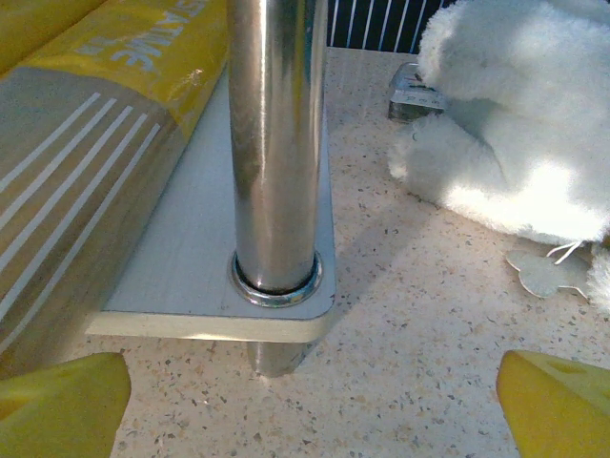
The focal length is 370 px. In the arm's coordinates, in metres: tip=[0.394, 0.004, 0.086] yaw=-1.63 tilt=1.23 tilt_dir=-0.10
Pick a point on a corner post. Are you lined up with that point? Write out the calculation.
Corner post: at (276, 143)
Going straight down, the gripper lands at: (292, 452)
Offset right in the image ≈ -0.012 m
Offset up in the image ≈ 0.030 m
Image right, in the arm's axes = (cos(yaw), sin(yaw)) = (cos(-1.63), sin(-1.63)) = (-0.059, -0.998)
Image up, in the arm's axes = (-sin(yaw), cos(yaw)) = (0.998, -0.059)
Move = offset right · image right + offset up · image up = -0.012 · (-0.059, -0.998) + 0.030 · (0.998, -0.059) = (0.031, 0.010) m
Goal = tip + move = (0.394, 0.004) + (0.031, 0.010) = (0.425, 0.014) m
Length of the move = √(0.031² + 0.010²) = 0.033 m
Lined up (within 0.02 m)? 0.033 ≥ 0.02, so no
